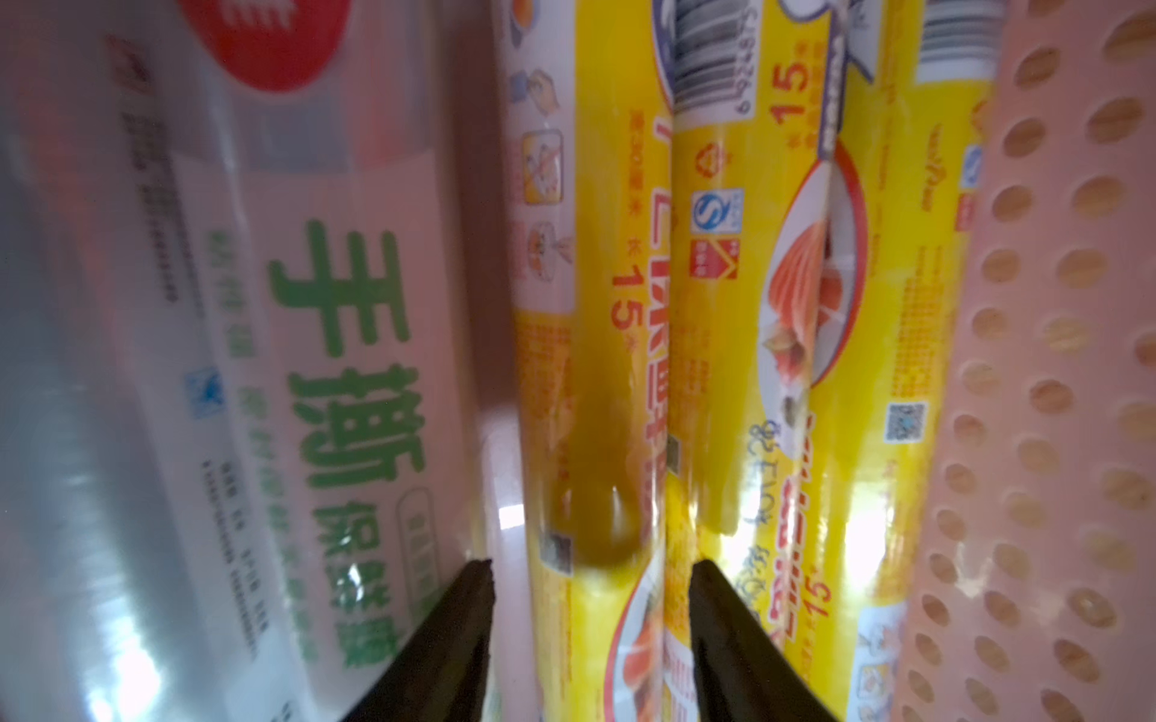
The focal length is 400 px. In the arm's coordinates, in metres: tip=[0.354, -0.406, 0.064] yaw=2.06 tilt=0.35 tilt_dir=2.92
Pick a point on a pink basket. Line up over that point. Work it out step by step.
Pink basket: pixel (1032, 376)
Going straight down, the gripper lands at: (580, 581)
Gap right in the picture ≈ 0.124 m
Gap up in the picture ≈ 0.041 m
Picture right, in the arm's axes = (cos(yaw), sin(yaw)) = (cos(2.06), sin(2.06)) = (-0.470, 0.883)
Picture up, in the arm's axes = (-sin(yaw), cos(yaw)) = (-0.883, -0.470)
Move = gap right · picture right + gap up · picture up = 0.124 · (-0.470, 0.883) + 0.041 · (-0.883, -0.470) = (-0.094, 0.090) m
Target = tip + move = (0.354, -0.406) + (-0.094, 0.090) = (0.260, -0.316) m
Distance to move = √((-0.094)² + 0.090²) = 0.130 m
Lined up already (within 0.02 m)? 0.130 ≥ 0.02, so no
